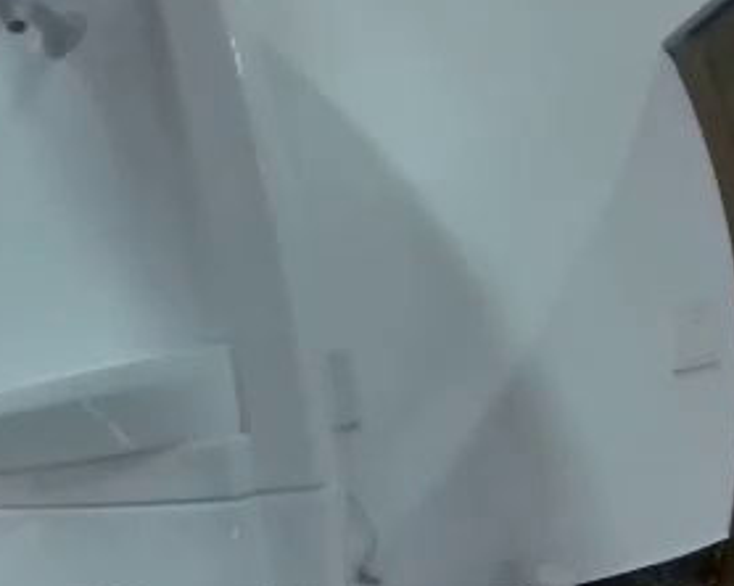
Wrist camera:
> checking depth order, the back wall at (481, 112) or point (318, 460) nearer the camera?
point (318, 460)
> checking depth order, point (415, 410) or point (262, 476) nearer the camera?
point (262, 476)
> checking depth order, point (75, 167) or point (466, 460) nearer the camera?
point (75, 167)
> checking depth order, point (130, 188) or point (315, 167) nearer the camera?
point (130, 188)
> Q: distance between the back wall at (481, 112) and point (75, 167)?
approximately 0.396m
